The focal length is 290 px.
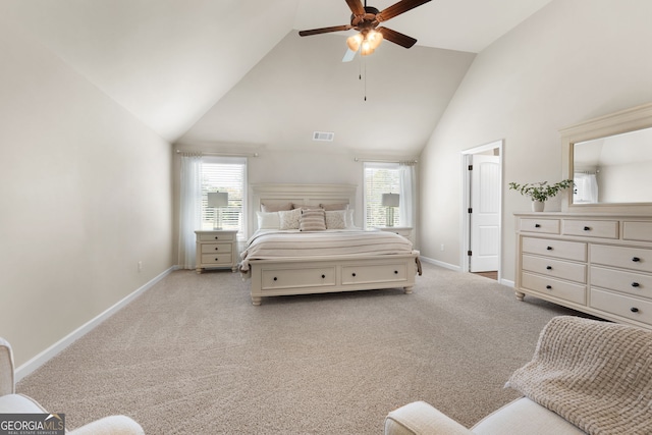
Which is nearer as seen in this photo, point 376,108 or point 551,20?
point 551,20

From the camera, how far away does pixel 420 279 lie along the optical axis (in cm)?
443

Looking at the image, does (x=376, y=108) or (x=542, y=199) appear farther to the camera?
(x=376, y=108)

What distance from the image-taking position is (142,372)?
192 cm

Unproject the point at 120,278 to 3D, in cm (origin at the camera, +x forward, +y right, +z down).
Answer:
(317, -224, 67)

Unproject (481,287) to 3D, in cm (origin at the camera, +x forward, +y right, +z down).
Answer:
(397, 212, 96)

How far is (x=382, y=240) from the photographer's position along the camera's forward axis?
3.64 meters

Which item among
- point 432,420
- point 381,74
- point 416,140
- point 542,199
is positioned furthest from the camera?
point 416,140

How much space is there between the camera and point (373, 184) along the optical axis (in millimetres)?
6137

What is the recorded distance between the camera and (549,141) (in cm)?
347

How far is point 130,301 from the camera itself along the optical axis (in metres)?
3.38

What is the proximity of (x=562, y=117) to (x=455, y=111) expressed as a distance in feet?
6.27

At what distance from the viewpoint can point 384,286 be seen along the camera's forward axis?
3.61 meters

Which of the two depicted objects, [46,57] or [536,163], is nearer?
[46,57]

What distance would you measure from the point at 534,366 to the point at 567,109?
3.40m

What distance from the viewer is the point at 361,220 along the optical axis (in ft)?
19.6

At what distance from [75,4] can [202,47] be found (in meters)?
1.22

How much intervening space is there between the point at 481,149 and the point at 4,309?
5408 mm

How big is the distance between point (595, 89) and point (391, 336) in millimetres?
3260

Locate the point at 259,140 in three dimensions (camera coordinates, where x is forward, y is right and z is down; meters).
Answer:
(5.44, -1.25, -1.45)

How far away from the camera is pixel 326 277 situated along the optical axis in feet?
11.4

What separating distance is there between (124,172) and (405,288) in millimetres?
3613

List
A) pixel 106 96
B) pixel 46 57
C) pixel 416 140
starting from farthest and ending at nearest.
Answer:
pixel 416 140 > pixel 106 96 > pixel 46 57
